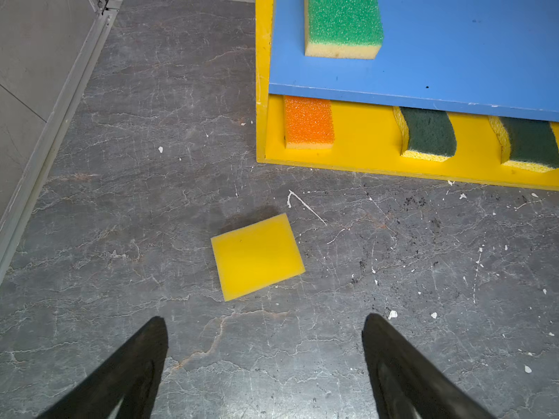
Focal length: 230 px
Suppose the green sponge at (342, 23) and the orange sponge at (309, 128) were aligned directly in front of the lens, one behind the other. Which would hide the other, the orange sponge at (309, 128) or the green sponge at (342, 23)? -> the green sponge
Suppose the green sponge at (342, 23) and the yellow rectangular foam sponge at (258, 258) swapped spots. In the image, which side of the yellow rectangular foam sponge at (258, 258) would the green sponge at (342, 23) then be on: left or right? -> left
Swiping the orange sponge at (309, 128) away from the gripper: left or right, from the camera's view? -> right
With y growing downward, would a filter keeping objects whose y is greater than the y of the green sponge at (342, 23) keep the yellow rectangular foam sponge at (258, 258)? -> yes
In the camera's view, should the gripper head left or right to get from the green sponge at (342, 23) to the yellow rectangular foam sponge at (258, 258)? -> left
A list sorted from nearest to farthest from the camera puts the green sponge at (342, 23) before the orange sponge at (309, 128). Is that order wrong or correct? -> correct
